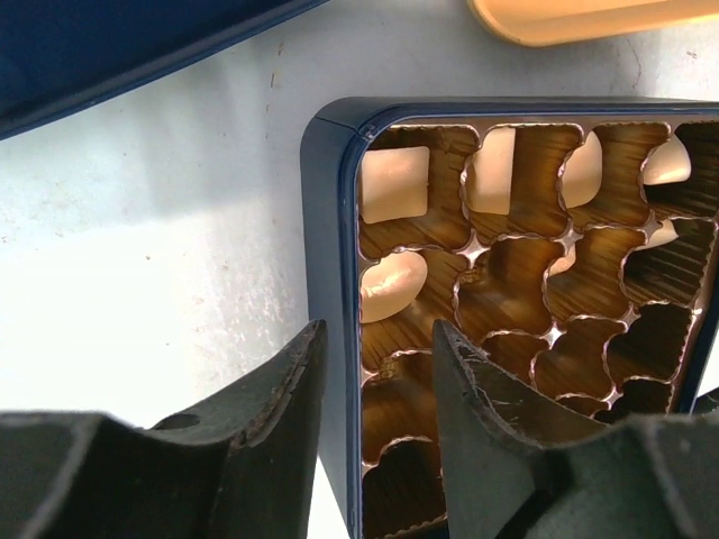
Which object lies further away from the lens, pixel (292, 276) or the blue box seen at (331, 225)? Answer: pixel (292, 276)
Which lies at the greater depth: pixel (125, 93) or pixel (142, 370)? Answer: pixel (142, 370)
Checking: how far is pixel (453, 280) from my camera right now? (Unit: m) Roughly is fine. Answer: 0.18
